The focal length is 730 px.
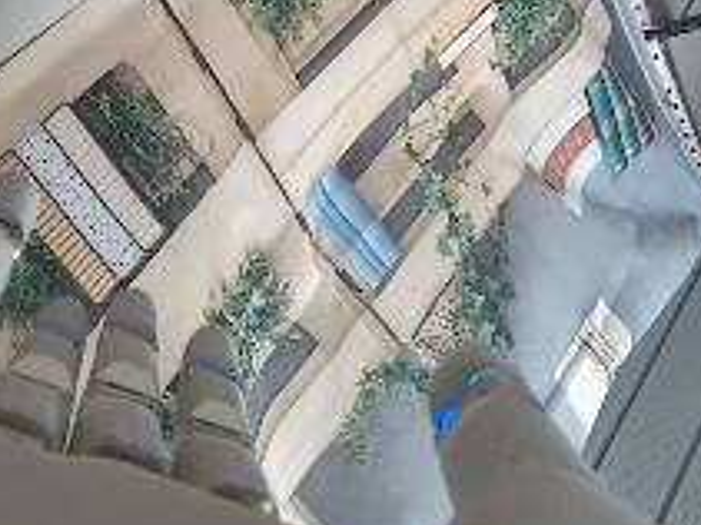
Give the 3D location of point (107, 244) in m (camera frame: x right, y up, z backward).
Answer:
(-0.192, 0.013, -0.553)

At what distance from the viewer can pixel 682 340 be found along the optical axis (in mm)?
2070

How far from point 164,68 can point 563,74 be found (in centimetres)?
58.0

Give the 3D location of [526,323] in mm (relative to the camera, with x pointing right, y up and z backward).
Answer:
(194, -67, -891)

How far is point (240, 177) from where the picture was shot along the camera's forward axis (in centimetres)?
67.4

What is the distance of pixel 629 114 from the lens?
1129mm

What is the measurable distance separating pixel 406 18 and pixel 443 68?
0.07 m

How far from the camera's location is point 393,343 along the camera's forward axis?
77.5cm

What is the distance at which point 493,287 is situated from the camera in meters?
0.87

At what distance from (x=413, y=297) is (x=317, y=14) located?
0.29m

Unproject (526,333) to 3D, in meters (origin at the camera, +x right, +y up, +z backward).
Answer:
(0.193, -0.077, -0.887)

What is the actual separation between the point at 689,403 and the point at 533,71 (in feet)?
3.96

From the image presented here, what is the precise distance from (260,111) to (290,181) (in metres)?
0.07

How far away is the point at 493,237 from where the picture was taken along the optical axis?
88.8cm

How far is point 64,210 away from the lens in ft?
1.74

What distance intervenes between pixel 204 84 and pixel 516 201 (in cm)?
42.7

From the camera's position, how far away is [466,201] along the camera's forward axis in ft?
2.87

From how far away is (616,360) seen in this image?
974mm
